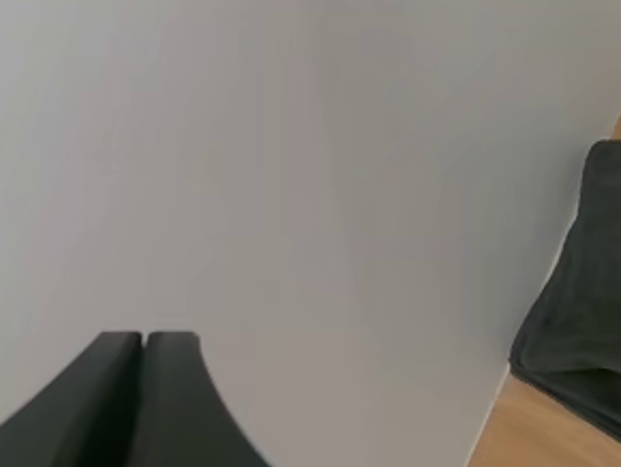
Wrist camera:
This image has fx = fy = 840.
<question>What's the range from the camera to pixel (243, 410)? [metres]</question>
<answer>0.537</answer>
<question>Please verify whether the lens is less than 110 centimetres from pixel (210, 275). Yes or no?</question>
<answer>yes</answer>
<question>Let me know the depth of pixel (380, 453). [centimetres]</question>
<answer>59.9</answer>
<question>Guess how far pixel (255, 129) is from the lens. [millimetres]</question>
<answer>500</answer>
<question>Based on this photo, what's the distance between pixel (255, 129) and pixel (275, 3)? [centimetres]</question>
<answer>7.7</answer>
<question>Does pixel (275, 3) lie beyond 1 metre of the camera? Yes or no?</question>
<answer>no</answer>
